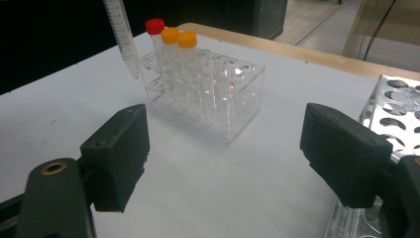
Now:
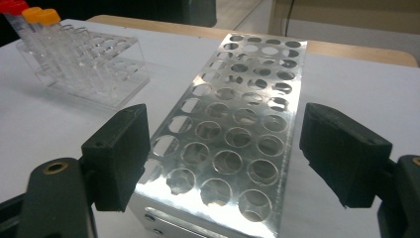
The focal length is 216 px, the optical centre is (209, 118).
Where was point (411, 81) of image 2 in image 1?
out of view
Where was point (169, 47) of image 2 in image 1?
[273, 70]
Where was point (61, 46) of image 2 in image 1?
[189, 69]
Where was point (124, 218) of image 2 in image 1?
out of view
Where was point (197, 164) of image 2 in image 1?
out of view
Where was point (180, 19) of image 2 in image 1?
[250, 29]
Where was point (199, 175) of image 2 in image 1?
out of view
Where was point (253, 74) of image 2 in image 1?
out of view
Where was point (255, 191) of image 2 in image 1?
out of view
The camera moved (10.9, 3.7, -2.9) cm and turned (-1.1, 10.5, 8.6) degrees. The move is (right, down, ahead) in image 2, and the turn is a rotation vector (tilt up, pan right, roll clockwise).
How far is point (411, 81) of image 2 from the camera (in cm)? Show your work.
Same point in image 1: out of view, so can't triangulate
Depth by eye ≈ 31.7 cm
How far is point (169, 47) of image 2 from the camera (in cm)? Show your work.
Same point in image 1: (273, 70)
Lens distortion: small
Corrected for the turn = (273, 70) rotated by (1.1, -10.5, -8.6) degrees = (224, 61)
Disparity in x = 224 − 169 = 55 px
Pixels from centre = 224 − 209 = 15 px
Depth = (focal length × move right − pixels from centre × move ahead) ÷ disparity = (216 × 10.9 − 15 × (-2.9)) ÷ 55 = (2354.4 − (-43.5)) ÷ 55 = 2397.9 ÷ 55 = 43.6 cm
